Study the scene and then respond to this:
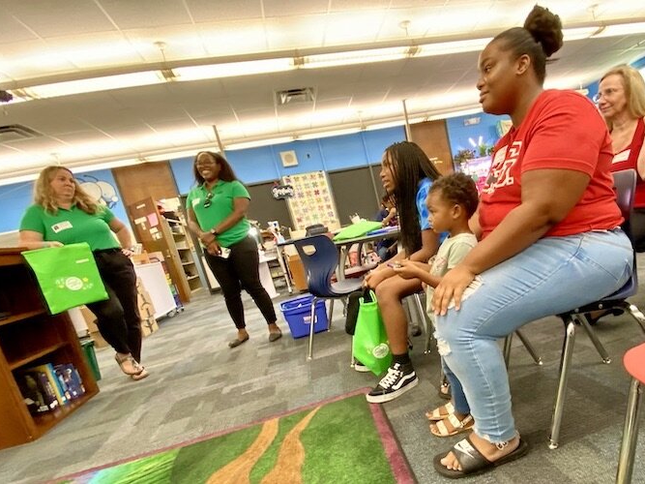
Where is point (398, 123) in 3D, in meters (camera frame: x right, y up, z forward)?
(1.87, 2.92, 7.88)

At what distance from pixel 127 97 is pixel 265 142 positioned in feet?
11.2

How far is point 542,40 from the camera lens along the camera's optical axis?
2.91ft

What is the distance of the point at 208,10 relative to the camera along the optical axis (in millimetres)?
3066

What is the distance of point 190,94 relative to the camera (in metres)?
4.44

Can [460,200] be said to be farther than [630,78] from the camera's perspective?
No

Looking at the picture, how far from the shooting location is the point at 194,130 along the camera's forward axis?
19.1ft

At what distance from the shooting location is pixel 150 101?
437 cm

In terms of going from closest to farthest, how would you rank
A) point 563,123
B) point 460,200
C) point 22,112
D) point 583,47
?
point 563,123
point 460,200
point 22,112
point 583,47

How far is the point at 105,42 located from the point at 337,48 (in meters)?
2.60

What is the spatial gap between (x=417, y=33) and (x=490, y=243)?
455 cm

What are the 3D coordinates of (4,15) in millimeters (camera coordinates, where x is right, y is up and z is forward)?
(-2691, 1916, 2578)

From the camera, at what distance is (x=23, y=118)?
4.06 metres

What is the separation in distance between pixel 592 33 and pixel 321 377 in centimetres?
655

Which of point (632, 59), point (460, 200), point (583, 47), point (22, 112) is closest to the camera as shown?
point (460, 200)

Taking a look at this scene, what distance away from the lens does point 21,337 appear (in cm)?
207

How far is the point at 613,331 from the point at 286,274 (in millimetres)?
3812

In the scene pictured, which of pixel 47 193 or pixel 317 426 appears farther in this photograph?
pixel 47 193

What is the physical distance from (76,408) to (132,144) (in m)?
5.22

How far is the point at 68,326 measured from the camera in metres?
2.17

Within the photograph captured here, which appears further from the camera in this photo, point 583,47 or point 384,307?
point 583,47

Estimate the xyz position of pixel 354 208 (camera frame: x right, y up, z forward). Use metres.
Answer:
(0.78, 0.84, 7.97)

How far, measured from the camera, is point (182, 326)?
3.96m
